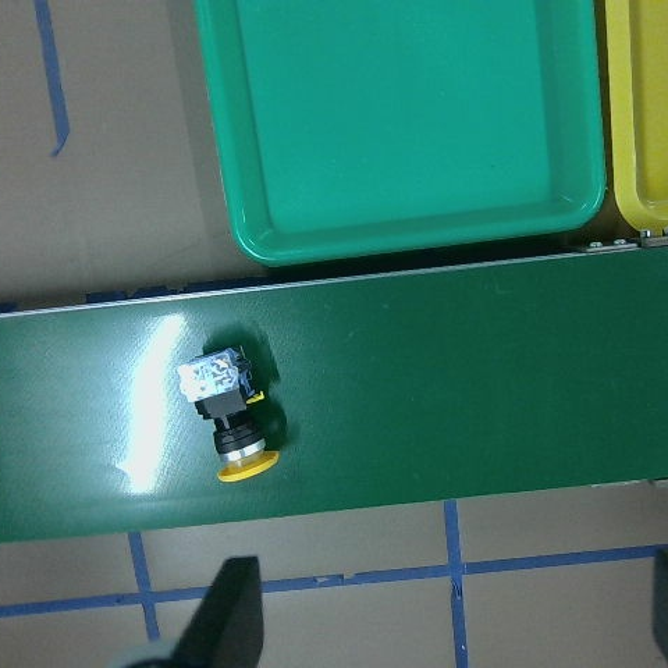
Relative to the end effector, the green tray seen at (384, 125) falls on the left.
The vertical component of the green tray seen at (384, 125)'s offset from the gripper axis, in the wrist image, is 16.8 centimeters up.
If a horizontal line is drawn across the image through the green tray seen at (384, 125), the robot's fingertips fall below it.
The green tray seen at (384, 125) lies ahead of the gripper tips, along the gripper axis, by 30.7 centimeters.
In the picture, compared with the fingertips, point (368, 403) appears higher.
